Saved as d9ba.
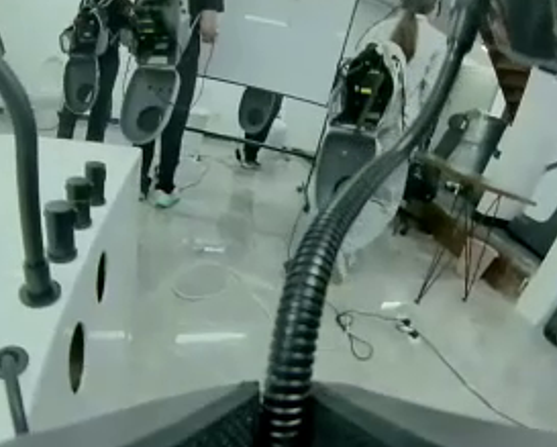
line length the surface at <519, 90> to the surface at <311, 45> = 3.3 meters
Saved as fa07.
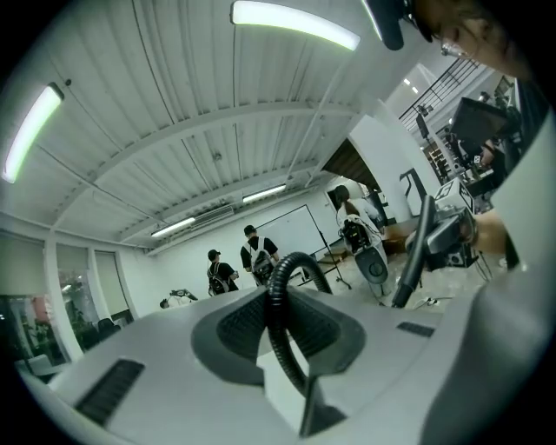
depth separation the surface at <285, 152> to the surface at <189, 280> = 0.8 meters
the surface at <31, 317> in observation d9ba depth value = 0.3 meters
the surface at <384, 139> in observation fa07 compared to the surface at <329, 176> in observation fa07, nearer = the surface at <384, 139> in observation fa07
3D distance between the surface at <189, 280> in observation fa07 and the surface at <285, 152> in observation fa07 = 4.5 meters
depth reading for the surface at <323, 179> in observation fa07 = 4.5 meters
